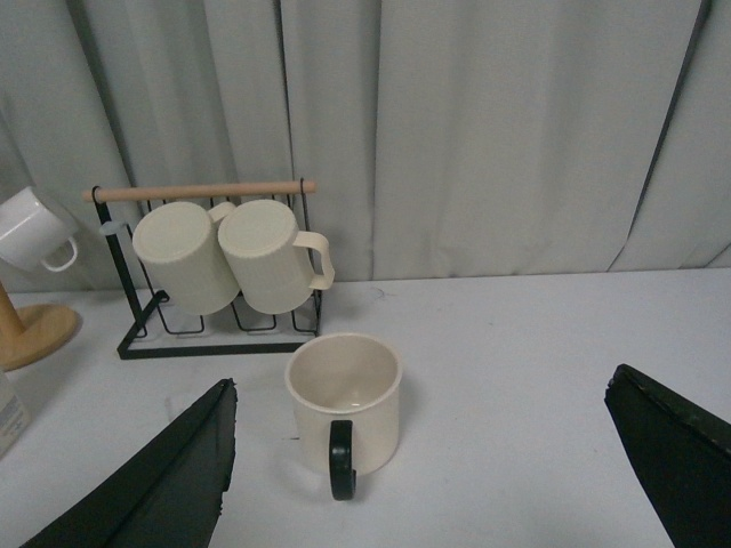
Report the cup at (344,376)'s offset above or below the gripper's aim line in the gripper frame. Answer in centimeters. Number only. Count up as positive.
-21.8
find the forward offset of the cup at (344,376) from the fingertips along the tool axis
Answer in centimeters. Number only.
24.4
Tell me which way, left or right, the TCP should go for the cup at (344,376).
left
